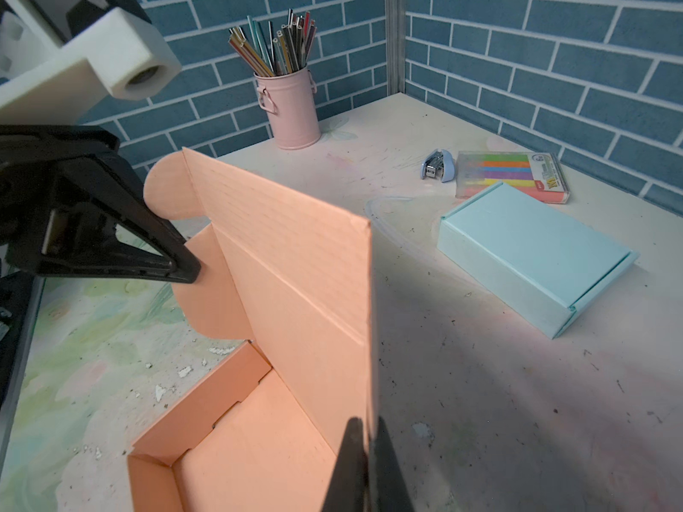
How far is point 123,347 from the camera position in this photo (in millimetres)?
320

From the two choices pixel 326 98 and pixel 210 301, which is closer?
pixel 210 301

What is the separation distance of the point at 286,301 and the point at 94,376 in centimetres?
28.7

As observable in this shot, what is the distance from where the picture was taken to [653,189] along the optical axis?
36.9 cm

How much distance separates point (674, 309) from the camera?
0.252m

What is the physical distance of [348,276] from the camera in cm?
8.3

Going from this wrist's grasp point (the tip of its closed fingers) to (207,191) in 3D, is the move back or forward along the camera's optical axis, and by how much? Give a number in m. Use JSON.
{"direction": "forward", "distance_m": 0.076}

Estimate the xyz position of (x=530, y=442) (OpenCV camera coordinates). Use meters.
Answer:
(0.143, 0.132, 0.203)

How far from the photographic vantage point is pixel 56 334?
34.7 centimetres

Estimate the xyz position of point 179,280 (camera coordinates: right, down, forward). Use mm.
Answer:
(-104, 16, 196)

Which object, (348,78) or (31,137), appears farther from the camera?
(348,78)

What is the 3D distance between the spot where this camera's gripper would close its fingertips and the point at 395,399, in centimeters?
16.4

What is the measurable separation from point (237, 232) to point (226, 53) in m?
0.562

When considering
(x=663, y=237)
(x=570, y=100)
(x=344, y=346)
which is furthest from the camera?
(x=570, y=100)

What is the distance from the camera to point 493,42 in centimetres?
49.8

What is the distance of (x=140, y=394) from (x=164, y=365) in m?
0.028

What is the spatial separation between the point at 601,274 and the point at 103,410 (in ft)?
1.527

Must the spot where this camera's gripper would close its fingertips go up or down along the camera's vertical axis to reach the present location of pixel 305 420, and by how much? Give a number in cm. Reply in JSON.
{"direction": "down", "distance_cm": 7.1}

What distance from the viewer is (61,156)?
159mm

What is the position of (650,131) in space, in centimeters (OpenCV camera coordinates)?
(40.1, -15.2, 35.1)

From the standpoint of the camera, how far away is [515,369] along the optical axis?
0.239 metres

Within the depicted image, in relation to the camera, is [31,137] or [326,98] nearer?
[31,137]

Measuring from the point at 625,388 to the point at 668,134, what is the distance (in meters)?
0.325

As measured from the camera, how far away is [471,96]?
1.906 feet

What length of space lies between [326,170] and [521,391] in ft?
1.340

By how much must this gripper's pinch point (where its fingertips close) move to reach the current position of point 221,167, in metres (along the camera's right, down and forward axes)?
(-0.059, -0.091, 0.044)

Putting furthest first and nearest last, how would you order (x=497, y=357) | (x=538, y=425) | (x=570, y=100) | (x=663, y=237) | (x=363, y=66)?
1. (x=363, y=66)
2. (x=570, y=100)
3. (x=663, y=237)
4. (x=497, y=357)
5. (x=538, y=425)
